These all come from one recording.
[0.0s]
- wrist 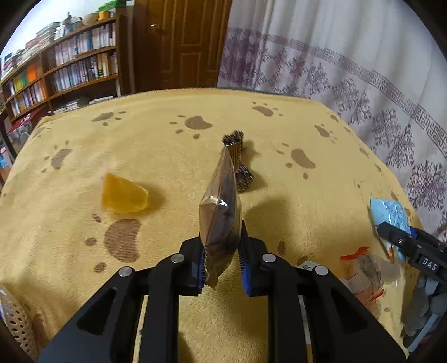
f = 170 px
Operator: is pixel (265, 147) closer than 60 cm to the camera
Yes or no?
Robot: yes
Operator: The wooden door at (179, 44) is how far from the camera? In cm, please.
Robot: 108.4 cm
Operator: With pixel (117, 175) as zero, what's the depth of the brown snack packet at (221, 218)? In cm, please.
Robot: -9.0 cm
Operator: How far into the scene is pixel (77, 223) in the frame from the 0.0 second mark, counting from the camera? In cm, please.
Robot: 12.2 cm
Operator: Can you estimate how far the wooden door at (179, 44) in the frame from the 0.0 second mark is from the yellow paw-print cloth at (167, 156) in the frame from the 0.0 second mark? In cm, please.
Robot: 147.9 cm
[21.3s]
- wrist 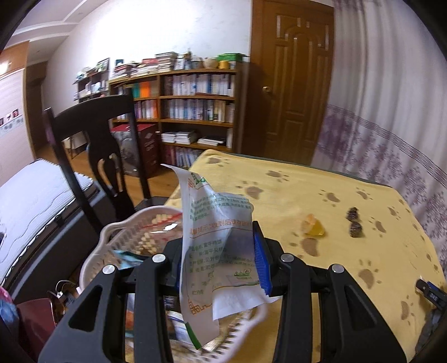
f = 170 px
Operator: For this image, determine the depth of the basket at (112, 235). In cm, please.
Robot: 16.4 cm
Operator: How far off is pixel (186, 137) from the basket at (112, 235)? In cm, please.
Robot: 166.9 cm
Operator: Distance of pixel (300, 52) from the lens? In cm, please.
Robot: 118.1 cm
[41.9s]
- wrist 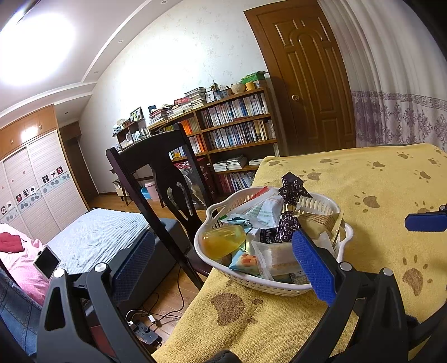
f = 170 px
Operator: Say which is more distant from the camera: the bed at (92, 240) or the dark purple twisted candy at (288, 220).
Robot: the bed
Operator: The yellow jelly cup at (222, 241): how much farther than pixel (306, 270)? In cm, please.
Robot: 9.7 cm
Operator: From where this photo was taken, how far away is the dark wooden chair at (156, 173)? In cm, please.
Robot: 65.7 cm
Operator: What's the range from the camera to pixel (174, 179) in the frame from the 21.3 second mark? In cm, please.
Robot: 182.3 cm
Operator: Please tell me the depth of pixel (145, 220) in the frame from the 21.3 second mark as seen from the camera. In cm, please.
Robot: 19.7 cm
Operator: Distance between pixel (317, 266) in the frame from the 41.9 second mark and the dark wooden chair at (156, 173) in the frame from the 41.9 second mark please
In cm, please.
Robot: 66.7 cm
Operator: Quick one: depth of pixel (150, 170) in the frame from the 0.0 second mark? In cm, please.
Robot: 18.0 cm
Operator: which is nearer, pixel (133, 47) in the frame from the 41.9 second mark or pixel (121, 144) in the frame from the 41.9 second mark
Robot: pixel (133, 47) in the frame from the 41.9 second mark
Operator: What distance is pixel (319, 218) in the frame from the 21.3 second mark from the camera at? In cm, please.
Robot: 32.6 cm
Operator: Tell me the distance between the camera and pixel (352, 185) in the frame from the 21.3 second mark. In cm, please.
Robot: 44.7 cm
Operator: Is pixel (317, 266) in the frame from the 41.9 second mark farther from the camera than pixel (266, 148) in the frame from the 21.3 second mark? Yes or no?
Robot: no
